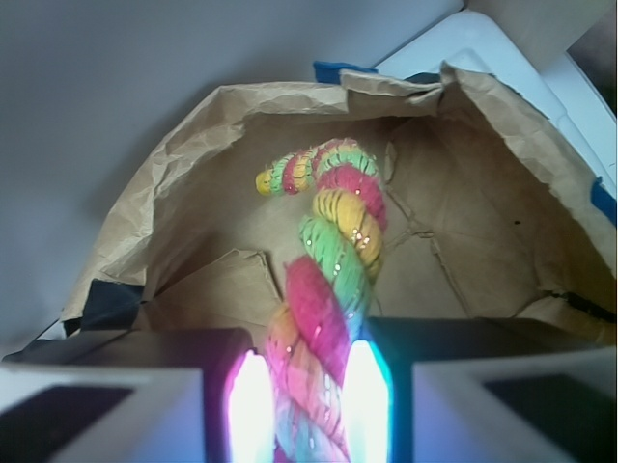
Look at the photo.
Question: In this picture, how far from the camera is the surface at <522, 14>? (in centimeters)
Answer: 17.3 centimetres.

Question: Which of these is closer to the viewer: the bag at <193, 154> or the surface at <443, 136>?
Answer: The bag at <193, 154>.

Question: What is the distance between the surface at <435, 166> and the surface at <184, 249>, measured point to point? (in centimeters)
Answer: 19.5 centimetres.

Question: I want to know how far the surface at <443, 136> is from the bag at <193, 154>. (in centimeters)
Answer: 16.8 centimetres.

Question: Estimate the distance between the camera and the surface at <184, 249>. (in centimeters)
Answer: 24.6 centimetres.

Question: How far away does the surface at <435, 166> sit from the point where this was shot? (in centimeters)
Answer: 22.1 centimetres.

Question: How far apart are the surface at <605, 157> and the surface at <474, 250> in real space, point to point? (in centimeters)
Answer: 12.3 centimetres.

